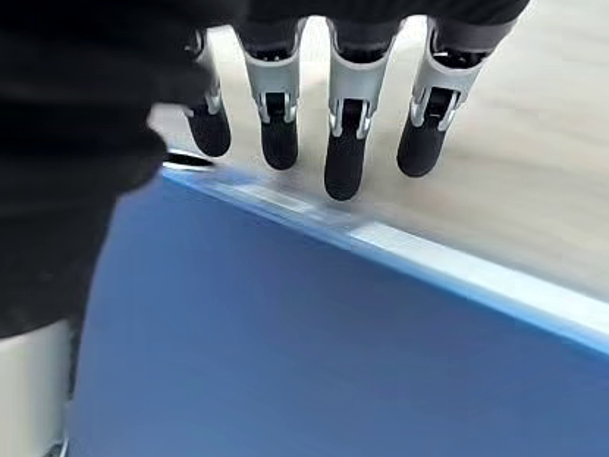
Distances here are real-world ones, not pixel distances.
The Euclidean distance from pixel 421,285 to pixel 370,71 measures 6.8 centimetres.
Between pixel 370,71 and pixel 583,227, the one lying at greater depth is pixel 583,227.
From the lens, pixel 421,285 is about 15.1 centimetres away.
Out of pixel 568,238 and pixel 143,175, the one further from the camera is pixel 568,238.
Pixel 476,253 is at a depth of 19.0 centimetres.
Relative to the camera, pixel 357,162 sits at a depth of 18.5 centimetres.
